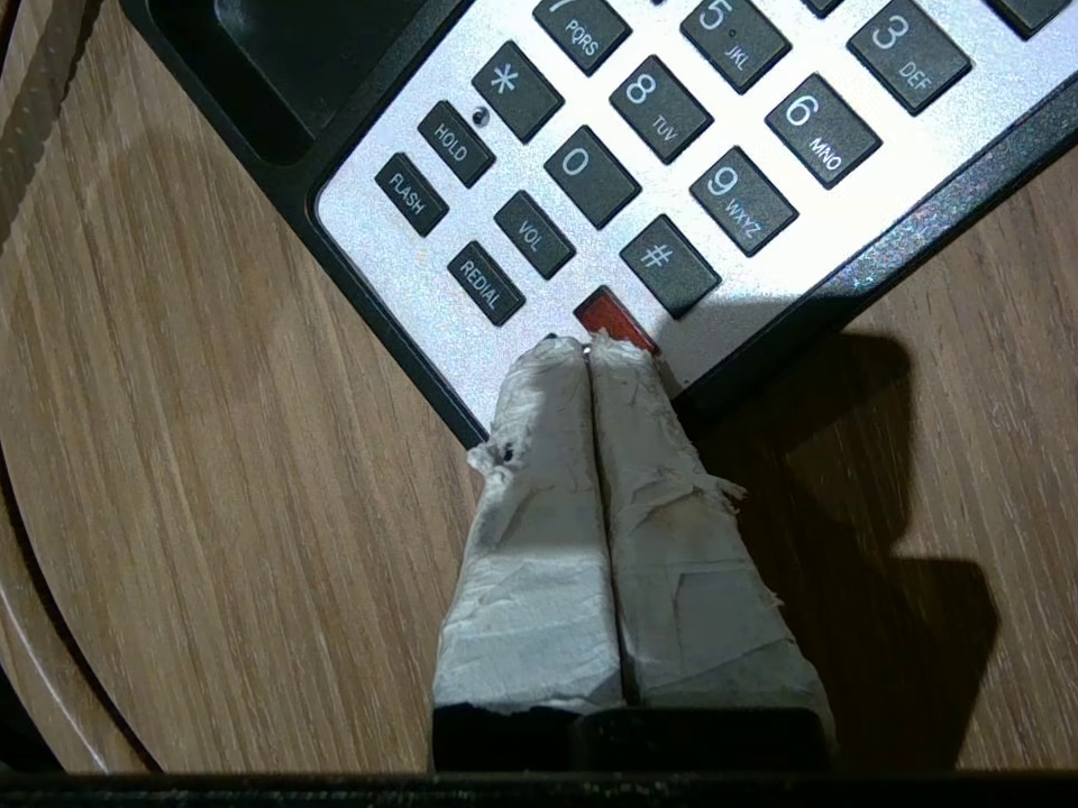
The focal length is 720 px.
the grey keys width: 10 mm
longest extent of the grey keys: 15 mm
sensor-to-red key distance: 126 mm
